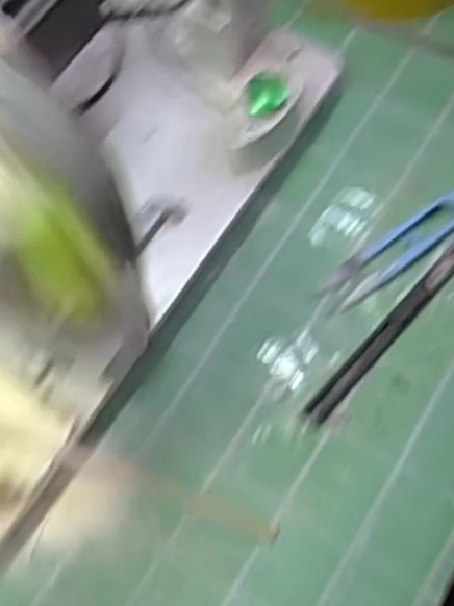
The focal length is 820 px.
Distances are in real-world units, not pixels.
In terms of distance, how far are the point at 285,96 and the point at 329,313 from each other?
0.118 meters

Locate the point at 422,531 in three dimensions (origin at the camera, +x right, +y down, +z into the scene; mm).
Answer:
(95, 111, 388)

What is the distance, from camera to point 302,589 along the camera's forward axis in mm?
379

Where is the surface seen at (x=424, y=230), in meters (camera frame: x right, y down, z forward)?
(0.109, -0.040, 0.458)

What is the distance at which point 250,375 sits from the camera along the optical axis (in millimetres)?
431

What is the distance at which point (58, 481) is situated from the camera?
392mm

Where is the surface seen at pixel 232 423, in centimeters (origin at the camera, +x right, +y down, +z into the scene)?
(0.3, 6.2, 41.8)

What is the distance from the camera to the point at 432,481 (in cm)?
39.9

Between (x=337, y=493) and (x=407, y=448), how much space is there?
0.141 ft

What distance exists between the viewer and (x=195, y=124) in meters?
0.486

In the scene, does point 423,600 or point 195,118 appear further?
point 195,118

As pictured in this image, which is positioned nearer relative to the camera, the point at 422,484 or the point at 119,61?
the point at 422,484

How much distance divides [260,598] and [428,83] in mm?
313

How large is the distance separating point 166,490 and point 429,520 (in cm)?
12.9

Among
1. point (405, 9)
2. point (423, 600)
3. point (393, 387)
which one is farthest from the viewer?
point (405, 9)

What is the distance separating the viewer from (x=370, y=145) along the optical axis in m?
0.494

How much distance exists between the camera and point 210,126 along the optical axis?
48.4cm

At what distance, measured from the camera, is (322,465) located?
405mm

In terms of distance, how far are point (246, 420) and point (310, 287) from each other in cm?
8.4

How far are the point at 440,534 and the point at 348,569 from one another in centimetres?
4.8

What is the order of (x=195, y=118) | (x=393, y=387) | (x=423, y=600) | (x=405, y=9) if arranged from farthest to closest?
(x=405, y=9) > (x=195, y=118) > (x=393, y=387) > (x=423, y=600)

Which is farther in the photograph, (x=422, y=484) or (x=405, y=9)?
(x=405, y=9)

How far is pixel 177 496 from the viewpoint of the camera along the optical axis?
395 mm
